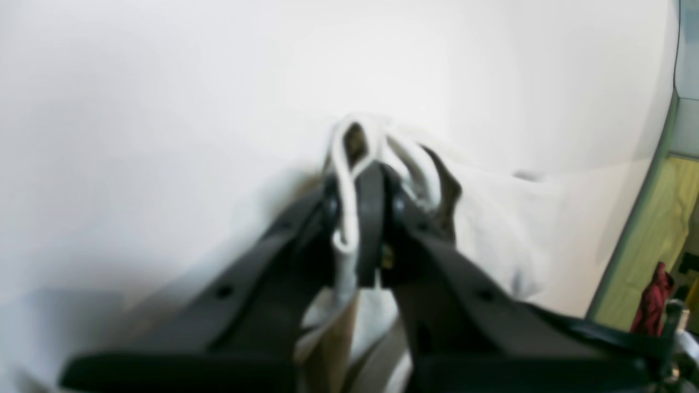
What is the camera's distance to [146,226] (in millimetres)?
119

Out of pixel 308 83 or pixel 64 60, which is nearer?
pixel 64 60

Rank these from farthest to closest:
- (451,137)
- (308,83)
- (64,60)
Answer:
(451,137)
(308,83)
(64,60)

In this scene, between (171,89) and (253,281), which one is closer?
(253,281)

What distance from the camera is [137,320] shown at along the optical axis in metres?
0.13

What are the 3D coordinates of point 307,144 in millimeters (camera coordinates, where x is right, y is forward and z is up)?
(-24, 147, 27)

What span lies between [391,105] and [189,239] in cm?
12.2

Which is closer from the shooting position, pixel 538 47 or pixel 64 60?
pixel 64 60

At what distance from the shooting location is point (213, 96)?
0.392 ft

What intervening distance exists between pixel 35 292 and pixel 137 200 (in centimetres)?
4.7

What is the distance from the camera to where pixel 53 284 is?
0.355ft

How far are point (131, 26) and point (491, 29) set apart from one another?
0.20 m

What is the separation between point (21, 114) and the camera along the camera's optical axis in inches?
3.63

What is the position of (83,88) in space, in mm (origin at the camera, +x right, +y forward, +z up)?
(-92, 98, 38)

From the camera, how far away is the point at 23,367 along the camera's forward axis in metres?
0.11

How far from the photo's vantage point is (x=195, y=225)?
129 mm

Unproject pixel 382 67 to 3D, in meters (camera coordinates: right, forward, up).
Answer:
(0.014, 0.156, 0.070)

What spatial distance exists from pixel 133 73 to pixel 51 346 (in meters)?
0.11

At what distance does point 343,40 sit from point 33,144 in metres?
0.12

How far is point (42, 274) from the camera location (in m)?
0.11

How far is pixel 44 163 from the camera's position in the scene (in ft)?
0.32

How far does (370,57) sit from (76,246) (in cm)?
14.9

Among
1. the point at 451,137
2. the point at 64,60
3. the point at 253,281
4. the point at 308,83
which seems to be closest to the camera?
the point at 253,281
